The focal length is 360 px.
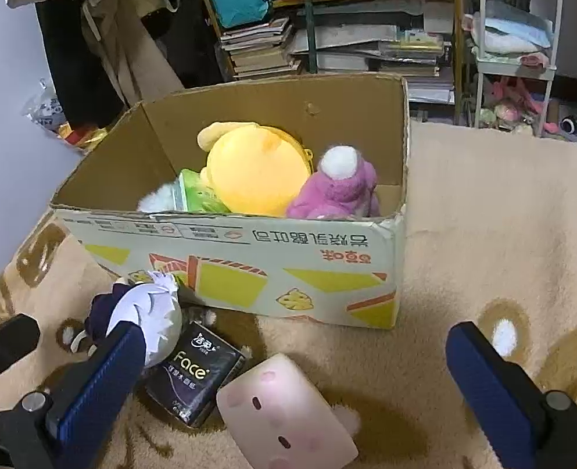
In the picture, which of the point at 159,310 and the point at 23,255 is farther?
the point at 23,255

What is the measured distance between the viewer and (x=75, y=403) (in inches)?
2.52

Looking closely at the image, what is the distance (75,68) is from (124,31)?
0.177 metres

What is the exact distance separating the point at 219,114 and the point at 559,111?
1.149 metres

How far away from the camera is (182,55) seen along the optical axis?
102.3 centimetres

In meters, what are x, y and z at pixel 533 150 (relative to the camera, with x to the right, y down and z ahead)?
(0.261, -0.088, 0.310)

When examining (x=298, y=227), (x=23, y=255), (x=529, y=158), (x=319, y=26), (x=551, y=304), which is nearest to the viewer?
(x=298, y=227)

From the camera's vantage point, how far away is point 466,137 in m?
0.343

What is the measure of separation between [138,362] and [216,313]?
0.178 meters

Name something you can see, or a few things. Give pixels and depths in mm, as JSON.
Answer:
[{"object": "pink pig plush", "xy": [289, 423], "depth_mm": 165}, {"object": "white cart", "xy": [516, 28], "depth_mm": 593}, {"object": "dark tissue pack", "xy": [196, 373], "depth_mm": 223}]

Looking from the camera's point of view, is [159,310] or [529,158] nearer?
[159,310]

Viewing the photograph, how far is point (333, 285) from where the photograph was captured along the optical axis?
19.7 cm

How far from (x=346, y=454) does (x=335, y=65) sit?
98.0 centimetres

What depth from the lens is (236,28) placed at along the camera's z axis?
0.884 metres

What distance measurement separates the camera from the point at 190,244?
20.3cm

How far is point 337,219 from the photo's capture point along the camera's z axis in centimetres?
15.5

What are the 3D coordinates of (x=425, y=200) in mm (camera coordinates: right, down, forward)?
(121, -30, 302)

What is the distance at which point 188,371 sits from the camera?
22.4 cm
